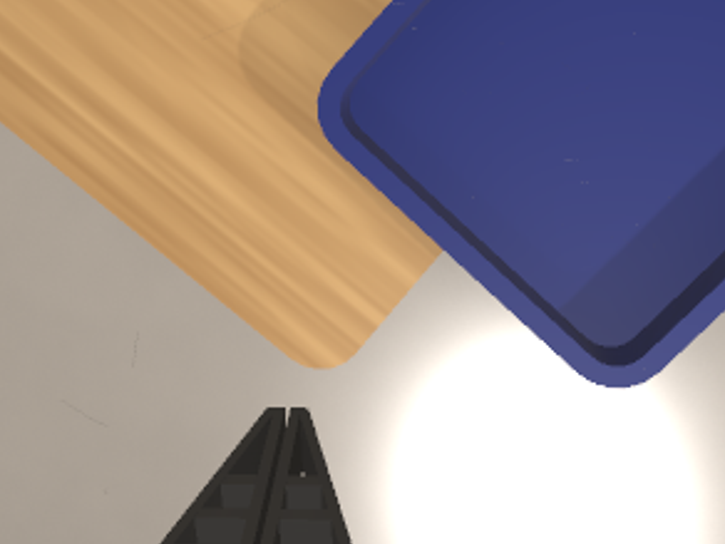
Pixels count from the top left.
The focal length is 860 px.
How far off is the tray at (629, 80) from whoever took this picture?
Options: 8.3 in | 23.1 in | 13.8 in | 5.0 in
8.3 in

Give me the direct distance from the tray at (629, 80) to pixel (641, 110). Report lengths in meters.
0.008 m

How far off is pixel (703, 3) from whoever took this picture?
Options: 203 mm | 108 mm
203 mm

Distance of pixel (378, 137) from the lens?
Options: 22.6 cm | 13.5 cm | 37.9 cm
22.6 cm

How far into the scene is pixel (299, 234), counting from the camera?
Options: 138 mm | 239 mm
239 mm

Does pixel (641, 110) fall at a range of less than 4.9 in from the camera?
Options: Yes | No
No

